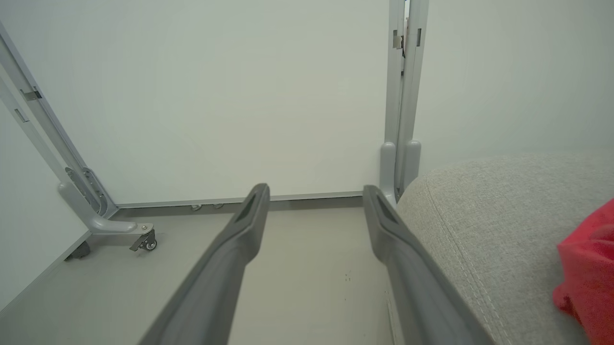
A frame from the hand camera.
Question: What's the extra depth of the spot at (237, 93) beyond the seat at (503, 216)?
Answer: by 15 inches

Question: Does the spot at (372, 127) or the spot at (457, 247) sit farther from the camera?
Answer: The spot at (372, 127) is deeper.

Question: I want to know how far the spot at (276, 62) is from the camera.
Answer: Depth: 22 inches.

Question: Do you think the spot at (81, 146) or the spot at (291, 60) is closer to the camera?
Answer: The closer one is the spot at (291, 60).

